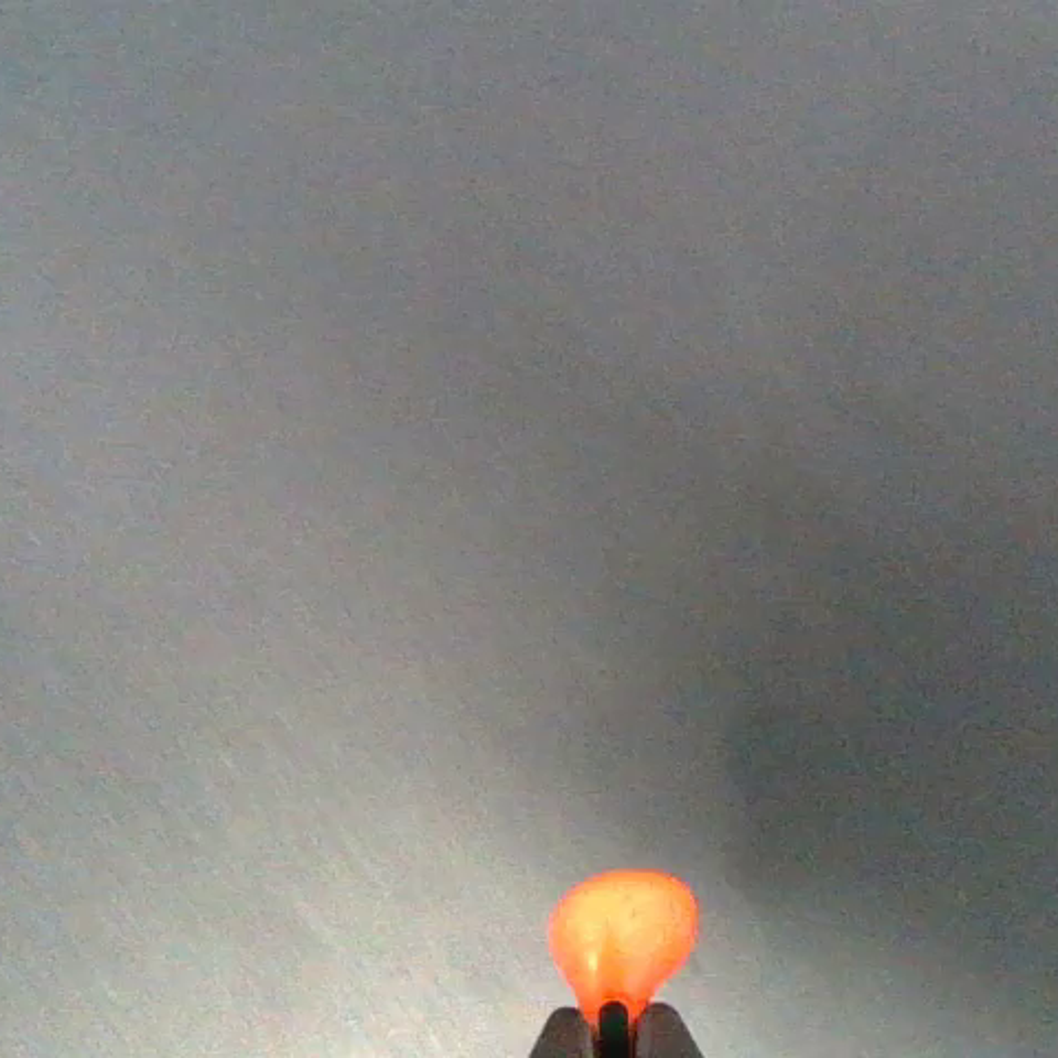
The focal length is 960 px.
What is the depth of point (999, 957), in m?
0.143
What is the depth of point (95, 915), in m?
0.162
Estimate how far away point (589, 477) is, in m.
0.163
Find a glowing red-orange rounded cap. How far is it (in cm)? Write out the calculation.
Pixel: (624, 920)
Edge pixels: (565, 974), (696, 905)
Span in the image = sqrt((696 - 565)^2 + (974 - 905)^2) = 148 px
Actual span ≈ 1.7 cm
Distance = focal length * actual span / span in the image = 960 * 1.7 / 148 = 11.0 cm
